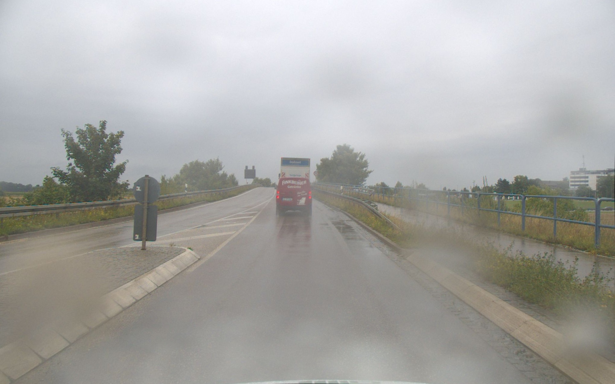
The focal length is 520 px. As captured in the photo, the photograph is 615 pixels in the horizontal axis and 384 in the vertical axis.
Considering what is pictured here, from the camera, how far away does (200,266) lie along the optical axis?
1042 cm

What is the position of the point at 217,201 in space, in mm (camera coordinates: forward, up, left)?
(43296, -983, 7914)

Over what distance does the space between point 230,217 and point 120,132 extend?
11.4 m

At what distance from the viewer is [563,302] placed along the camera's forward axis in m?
5.95

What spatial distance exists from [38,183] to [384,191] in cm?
2481

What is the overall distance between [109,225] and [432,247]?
14403 mm

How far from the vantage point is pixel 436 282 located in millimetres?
8731

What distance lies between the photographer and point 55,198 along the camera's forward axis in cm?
2251

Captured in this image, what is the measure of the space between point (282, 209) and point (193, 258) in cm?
1457

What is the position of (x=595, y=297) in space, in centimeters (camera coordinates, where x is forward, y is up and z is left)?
(563, -113, -308)

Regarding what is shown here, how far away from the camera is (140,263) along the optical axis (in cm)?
942

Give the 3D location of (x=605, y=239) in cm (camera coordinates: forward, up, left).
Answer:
(1222, -113, -692)

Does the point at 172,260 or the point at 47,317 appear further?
the point at 172,260

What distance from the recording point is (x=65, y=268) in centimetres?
868

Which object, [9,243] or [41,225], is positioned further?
[41,225]

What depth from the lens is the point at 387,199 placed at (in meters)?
39.0

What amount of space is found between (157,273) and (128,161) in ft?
80.5

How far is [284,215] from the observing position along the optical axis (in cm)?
2710

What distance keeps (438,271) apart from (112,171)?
26367 mm

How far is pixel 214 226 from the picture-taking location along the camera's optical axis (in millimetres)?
20671

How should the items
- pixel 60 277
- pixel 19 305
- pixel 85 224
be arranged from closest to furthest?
pixel 19 305
pixel 60 277
pixel 85 224

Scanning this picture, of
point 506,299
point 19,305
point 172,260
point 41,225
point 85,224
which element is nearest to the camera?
point 19,305
